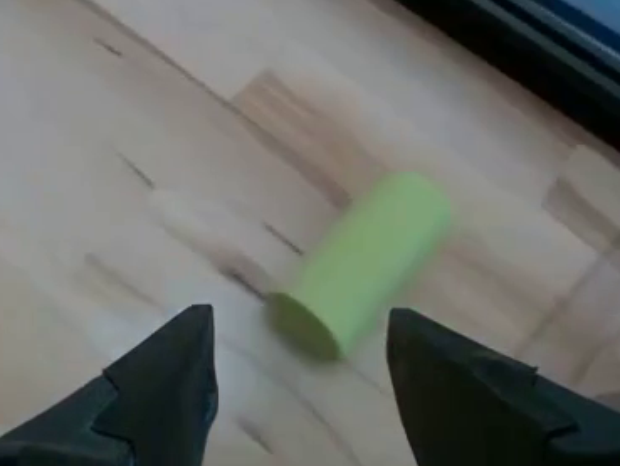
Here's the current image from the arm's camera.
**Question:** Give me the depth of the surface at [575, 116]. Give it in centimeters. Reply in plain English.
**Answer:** The range from the camera to the surface at [575, 116] is 23.6 cm.

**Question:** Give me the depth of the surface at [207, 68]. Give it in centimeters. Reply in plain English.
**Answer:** The range from the camera to the surface at [207, 68] is 21.1 cm.

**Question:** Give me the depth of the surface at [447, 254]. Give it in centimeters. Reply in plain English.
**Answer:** The range from the camera to the surface at [447, 254] is 19.9 cm.

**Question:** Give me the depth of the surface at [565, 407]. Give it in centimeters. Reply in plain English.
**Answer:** The range from the camera to the surface at [565, 407] is 6.8 cm.

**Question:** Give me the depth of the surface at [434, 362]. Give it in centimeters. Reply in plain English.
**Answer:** The range from the camera to the surface at [434, 362] is 8.6 cm.

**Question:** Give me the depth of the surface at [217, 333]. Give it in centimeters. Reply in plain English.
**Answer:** The range from the camera to the surface at [217, 333] is 17.0 cm.

